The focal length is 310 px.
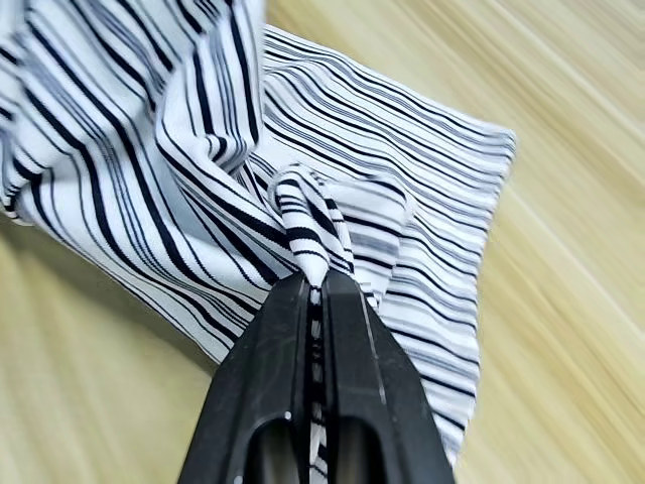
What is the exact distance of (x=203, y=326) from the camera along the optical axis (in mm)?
128

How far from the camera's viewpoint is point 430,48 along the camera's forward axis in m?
0.28

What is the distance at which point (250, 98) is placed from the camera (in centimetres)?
13.3

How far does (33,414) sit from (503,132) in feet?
1.07

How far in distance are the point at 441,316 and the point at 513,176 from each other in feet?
0.46

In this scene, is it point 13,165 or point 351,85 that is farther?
point 351,85

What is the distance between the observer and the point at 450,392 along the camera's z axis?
14.5 centimetres

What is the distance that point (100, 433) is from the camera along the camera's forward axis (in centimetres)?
11.7

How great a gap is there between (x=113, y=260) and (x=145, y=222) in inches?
0.81

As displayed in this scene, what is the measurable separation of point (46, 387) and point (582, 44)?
566 mm

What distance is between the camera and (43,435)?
0.11 meters

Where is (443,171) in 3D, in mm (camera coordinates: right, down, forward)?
(84, -61, 212)

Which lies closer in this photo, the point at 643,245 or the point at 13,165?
the point at 13,165

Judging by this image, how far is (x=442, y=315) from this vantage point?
0.518 feet

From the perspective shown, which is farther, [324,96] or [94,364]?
[324,96]

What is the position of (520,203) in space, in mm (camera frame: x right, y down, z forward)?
(141, -40, 218)

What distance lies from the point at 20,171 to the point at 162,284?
78 mm

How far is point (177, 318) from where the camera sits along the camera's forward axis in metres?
0.13

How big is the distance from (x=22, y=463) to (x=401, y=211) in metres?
0.19

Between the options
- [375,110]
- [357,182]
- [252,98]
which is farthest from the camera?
[375,110]

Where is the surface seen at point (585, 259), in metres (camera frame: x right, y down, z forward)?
(0.179, 0.000, 0.208)

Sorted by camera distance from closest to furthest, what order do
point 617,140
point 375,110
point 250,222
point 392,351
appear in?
point 392,351
point 250,222
point 375,110
point 617,140

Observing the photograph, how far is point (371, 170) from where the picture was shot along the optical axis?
0.19 m
